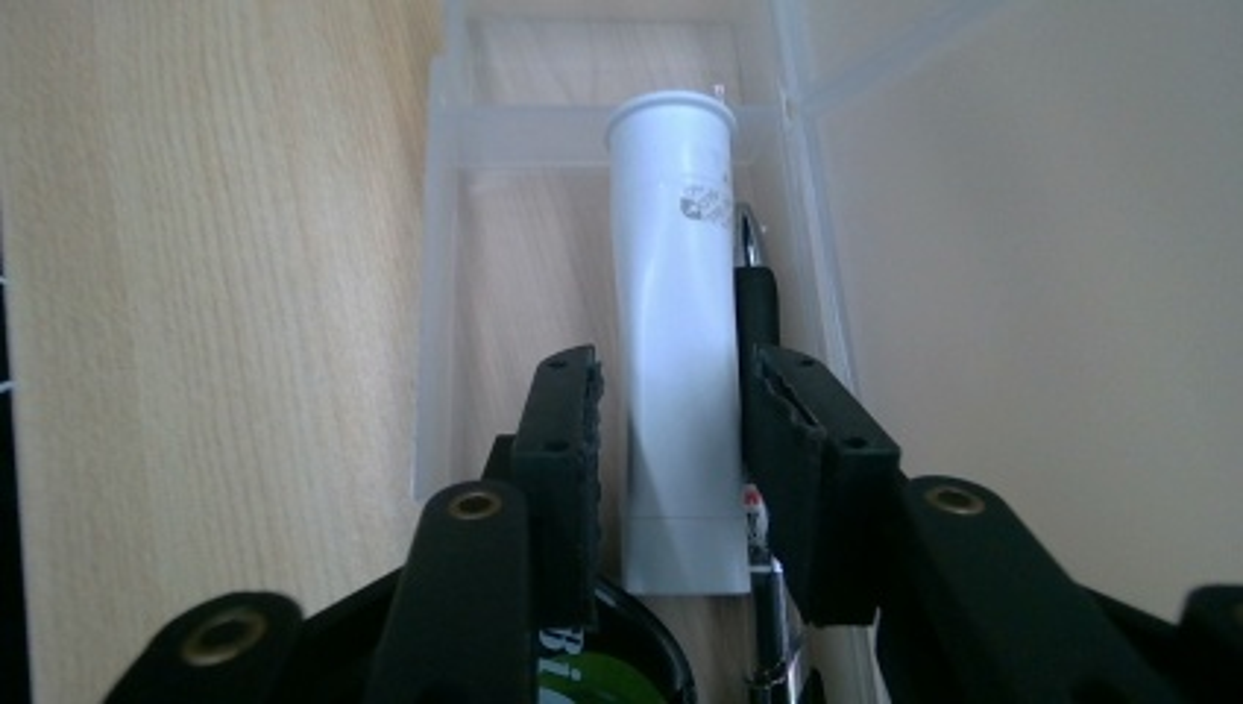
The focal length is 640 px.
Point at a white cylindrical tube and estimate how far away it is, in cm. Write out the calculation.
Position in the image: (669, 127)
Opposite edges: (670, 92), (685, 593)
Size in pixels = √((685 - 670)² + (593 - 92)²) = 501 px
True size ≈ 7.2 cm
Depth = focal length × true size / size in pixels = 640 × 7.2 / 501 = 9.2 cm
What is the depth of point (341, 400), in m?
0.12
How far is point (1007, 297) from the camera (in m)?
0.14
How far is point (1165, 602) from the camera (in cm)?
12.4
